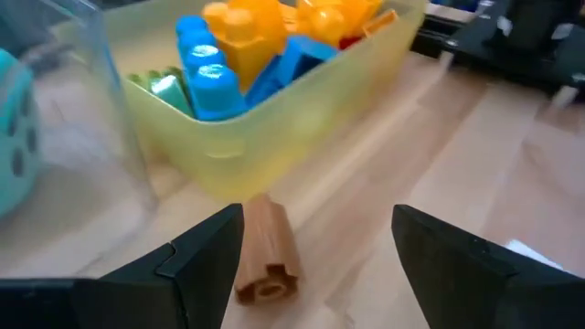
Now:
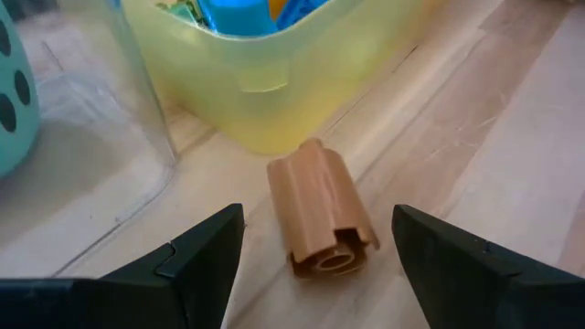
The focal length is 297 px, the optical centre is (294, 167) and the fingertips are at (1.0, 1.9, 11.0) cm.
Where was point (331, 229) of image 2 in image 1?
[265, 264]
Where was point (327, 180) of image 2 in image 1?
[269, 227]
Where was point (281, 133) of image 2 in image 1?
[241, 187]
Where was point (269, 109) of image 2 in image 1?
[230, 169]
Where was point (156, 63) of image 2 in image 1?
[145, 126]
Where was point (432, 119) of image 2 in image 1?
[368, 178]
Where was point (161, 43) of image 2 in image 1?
[150, 114]
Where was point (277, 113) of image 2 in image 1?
[237, 172]
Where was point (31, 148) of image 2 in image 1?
[31, 190]
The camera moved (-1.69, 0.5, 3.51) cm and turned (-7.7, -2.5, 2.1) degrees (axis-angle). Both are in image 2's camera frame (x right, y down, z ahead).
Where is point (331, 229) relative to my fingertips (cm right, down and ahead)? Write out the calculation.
Same point in image 1: (265, 264)
Lens distortion: small
With the camera's turn undone = (265, 264) rotated by (7.7, 2.5, -2.1) degrees = (282, 222)
Parallax in x = 282 − 331 = -49 px
Pixels from centre = 282 − 294 = -12 px
Depth = (focal length × move right − pixels from centre × move ahead) ÷ parallax = (297 × (-1.69) − (-12) × 3.51) ÷ (-49) = (-501.93 − (-42.12)) ÷ (-49) = -459.81 ÷ (-49) = 9.4 cm
Right of the camera = (x − centre x) × depth ÷ focal length = (331 − 294) × 9.4 ÷ 297 = 1.2 cm
Down from the camera = (y − centre y) × depth ÷ focal length = (229 − 167) × 9.4 ÷ 297 = 2.0 cm
Offset = (right, down, depth) − fingertips = (1.2, 2.0, 9.4) − (1.0, 1.9, 11.0) = (0.2, 0.1, -1.6) cm
Is that point where the fingertips would close? yes
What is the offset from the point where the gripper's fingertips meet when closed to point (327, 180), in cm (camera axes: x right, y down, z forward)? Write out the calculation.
Same point in image 1: (269, 227)
Lens distortion: small
With the camera's turn undone = (269, 227) rotated by (7.7, 2.5, -2.1) degrees = (284, 187)
Parallax in x = 284 − 327 = -43 px
Pixels from centre = 284 − 294 = -10 px
Depth = (focal length × move right − pixels from centre × move ahead) ÷ parallax = (297 × (-1.69) − (-10) × 3.51) ÷ (-43) = (-501.93 − (-35.1)) ÷ (-43) = -466.83 ÷ (-43) = 10.9 cm
Right of the camera = (x − centre x) × depth ÷ focal length = (327 − 294) × 10.9 ÷ 297 = 1.2 cm
Down from the camera = (y − centre y) × depth ÷ focal length = (180 − 167) × 10.9 ÷ 297 = 0.5 cm
Offset = (right, down, depth) − fingertips = (1.2, 0.5, 10.9) − (1.0, 1.9, 11.0) = (0.2, -1.4, -0.1) cm
Is that point where the fingertips would close? maybe
